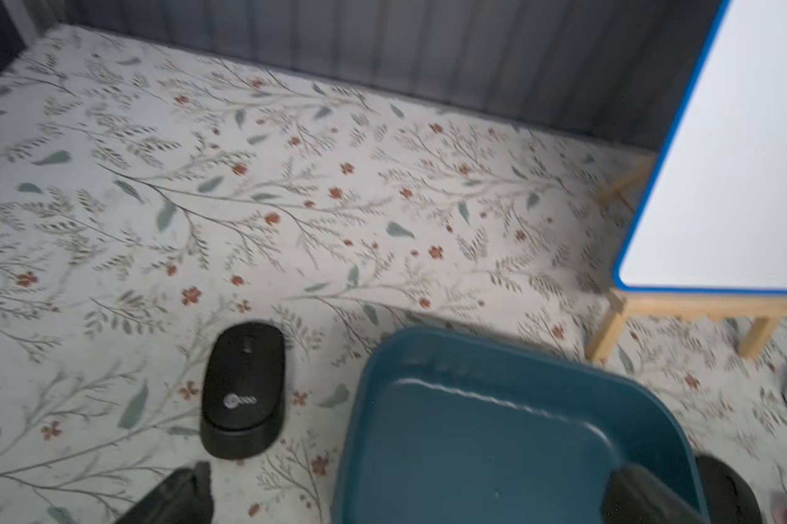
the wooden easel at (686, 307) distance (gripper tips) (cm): 35.5
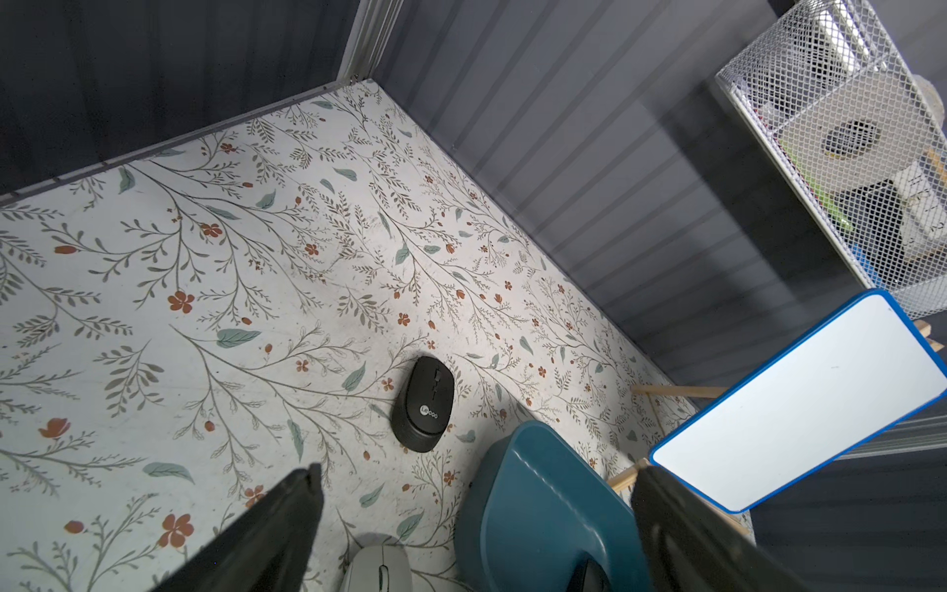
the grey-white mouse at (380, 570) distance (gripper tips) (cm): 24.1
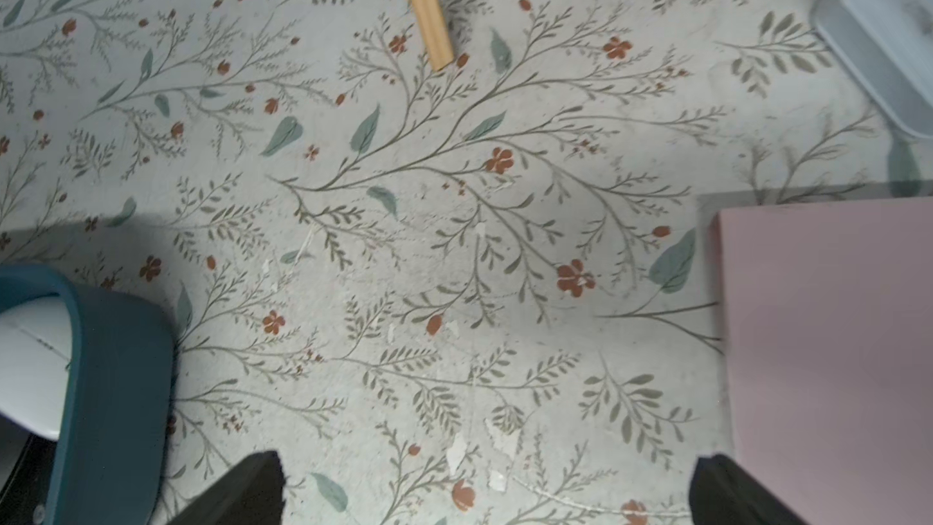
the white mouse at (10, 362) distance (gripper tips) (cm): 29.0
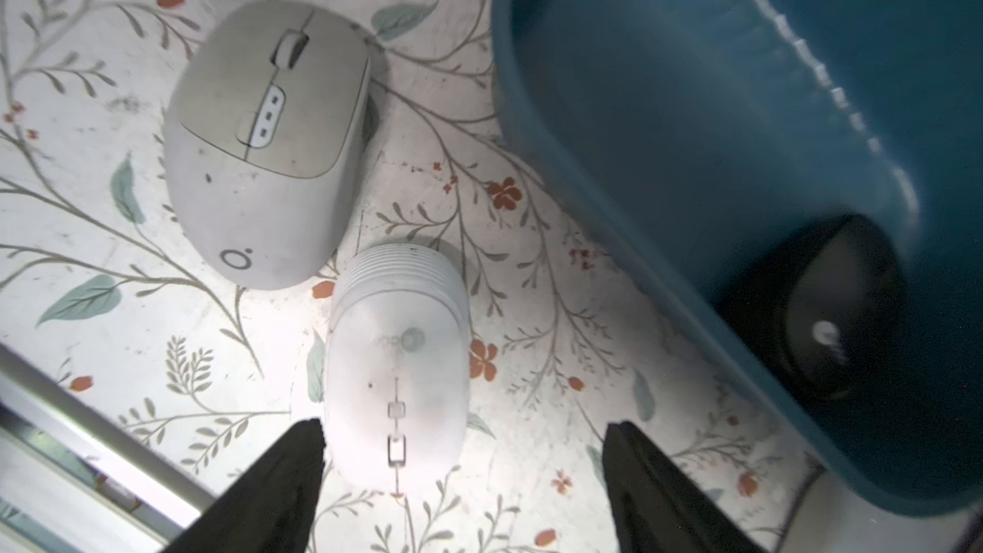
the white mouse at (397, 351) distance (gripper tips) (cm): 5.4
